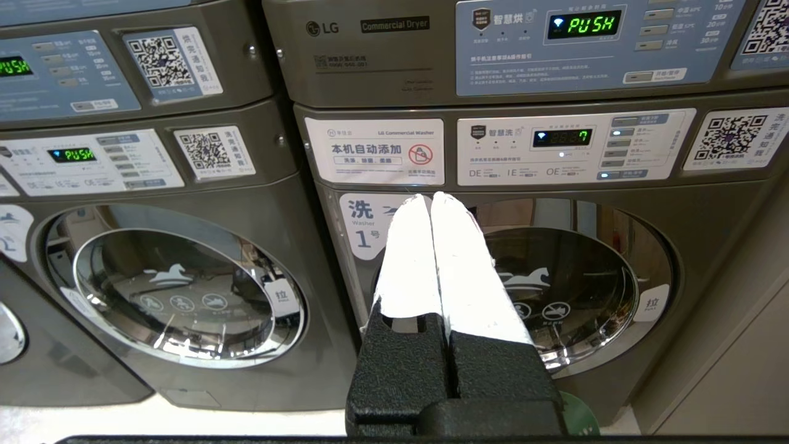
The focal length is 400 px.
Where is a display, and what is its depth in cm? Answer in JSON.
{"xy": [587, 23], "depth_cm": 40.5}
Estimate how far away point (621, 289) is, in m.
0.725
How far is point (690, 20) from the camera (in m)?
0.396
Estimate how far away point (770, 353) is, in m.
0.743
